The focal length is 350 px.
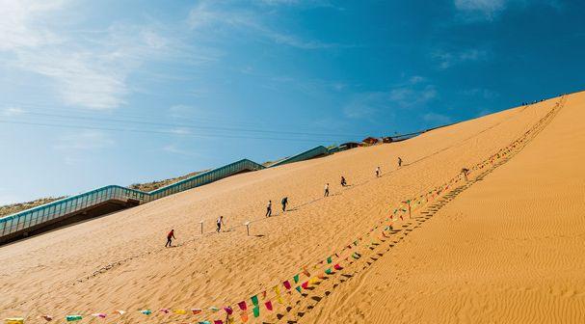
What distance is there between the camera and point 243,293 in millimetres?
12000

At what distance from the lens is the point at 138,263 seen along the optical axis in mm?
17344

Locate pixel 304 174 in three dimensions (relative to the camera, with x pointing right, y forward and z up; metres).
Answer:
(1.34, 41.09, -1.40)

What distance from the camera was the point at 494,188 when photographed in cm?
1912

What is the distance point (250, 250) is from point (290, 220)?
18.0 feet

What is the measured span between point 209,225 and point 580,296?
66.9 feet

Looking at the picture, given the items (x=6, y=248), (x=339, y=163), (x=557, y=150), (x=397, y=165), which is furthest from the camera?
(x=339, y=163)

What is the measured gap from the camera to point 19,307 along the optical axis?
13.8 m

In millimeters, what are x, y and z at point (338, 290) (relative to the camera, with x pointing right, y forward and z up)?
(1419, 10844, -3945)

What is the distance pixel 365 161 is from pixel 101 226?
28.7 meters

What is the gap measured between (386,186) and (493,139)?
1751 cm

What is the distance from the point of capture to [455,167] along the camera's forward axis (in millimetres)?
28156

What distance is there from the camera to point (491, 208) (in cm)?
1590

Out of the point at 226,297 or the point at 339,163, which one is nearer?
the point at 226,297

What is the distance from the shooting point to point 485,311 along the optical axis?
27.6 feet

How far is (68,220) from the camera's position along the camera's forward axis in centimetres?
3562

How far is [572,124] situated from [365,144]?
3856 cm

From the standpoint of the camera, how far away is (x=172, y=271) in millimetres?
15312

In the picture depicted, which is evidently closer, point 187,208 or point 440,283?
point 440,283

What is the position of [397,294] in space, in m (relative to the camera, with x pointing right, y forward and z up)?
(2.97, 9.98, -3.74)

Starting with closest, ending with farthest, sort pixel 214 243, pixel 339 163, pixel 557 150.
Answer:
1. pixel 214 243
2. pixel 557 150
3. pixel 339 163

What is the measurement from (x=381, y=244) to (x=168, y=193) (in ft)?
125

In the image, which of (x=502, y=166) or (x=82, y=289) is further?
(x=502, y=166)
